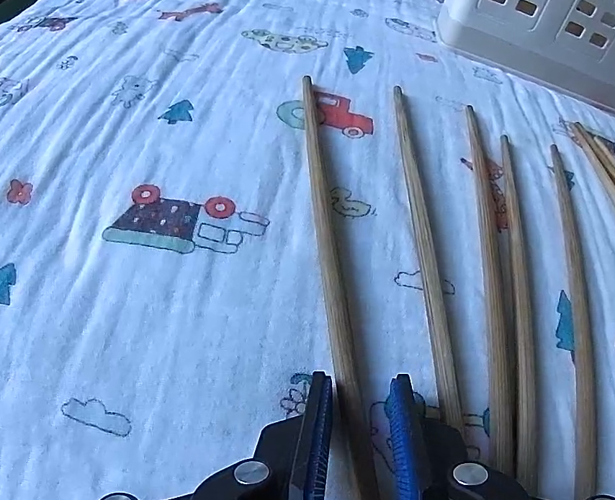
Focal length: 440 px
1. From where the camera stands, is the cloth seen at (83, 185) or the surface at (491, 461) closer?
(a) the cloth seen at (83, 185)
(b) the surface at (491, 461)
(b) the surface at (491, 461)
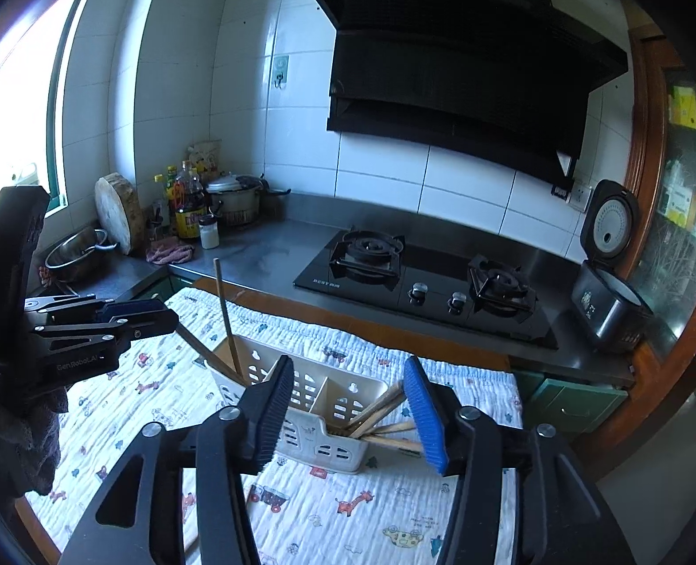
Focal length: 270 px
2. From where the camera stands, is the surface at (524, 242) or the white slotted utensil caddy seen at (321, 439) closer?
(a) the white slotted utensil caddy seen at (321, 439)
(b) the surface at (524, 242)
(a) the white slotted utensil caddy seen at (321, 439)
